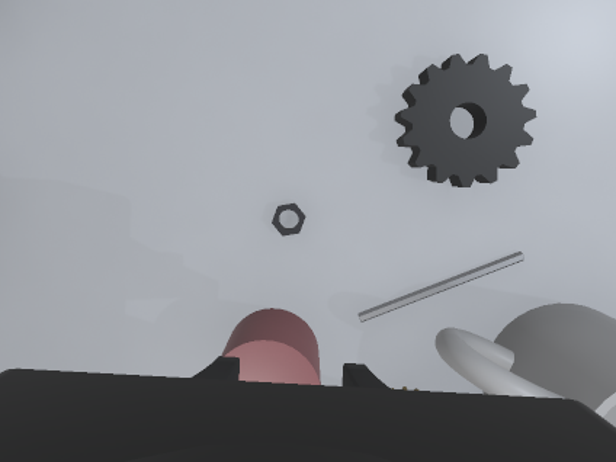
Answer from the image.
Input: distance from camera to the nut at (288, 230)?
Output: 22.4 cm
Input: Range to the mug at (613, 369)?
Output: 16.9 cm
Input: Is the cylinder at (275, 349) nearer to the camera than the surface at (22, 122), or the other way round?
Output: the cylinder at (275, 349)
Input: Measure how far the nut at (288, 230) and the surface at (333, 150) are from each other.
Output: 4.0 cm
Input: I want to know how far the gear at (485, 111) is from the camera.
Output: 20.9 cm
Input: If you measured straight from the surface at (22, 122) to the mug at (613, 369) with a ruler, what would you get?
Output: 24.5 cm
